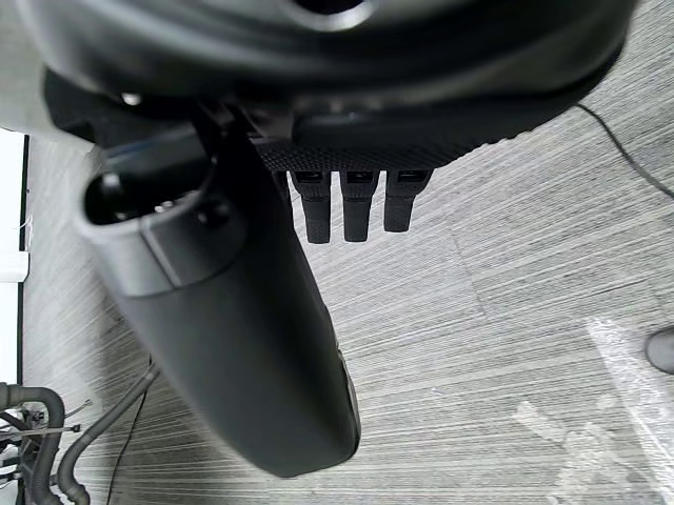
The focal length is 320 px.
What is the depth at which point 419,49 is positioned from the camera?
4.2cm

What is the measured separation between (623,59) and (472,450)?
0.739 m

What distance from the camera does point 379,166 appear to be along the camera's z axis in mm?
84

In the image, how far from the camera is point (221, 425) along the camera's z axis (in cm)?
6.9

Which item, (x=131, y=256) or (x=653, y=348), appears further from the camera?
(x=653, y=348)

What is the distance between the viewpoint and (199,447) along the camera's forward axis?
1141 millimetres

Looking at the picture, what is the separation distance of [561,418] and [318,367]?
2.120 feet

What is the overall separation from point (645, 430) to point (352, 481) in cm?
59.6

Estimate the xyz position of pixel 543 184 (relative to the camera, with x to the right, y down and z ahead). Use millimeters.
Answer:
(359, -130, 571)

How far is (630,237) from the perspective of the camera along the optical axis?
1.628 ft

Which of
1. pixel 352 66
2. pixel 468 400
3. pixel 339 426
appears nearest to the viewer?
pixel 352 66

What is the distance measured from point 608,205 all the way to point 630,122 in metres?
0.138

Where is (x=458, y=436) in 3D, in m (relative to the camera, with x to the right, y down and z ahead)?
(0.230, 0.355, 0.636)

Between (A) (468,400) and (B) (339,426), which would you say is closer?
(B) (339,426)

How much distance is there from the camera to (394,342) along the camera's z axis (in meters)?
0.732

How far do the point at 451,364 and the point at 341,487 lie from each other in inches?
17.09

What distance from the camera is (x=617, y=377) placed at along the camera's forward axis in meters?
0.496

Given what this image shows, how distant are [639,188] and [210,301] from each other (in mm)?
665

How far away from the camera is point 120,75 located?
4.4cm

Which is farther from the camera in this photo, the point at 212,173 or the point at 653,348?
the point at 653,348

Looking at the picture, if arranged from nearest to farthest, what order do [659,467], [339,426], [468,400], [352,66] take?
[352,66] < [339,426] < [659,467] < [468,400]

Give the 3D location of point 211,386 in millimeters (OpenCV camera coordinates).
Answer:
(-25, 25, 62)

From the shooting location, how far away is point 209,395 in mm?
63
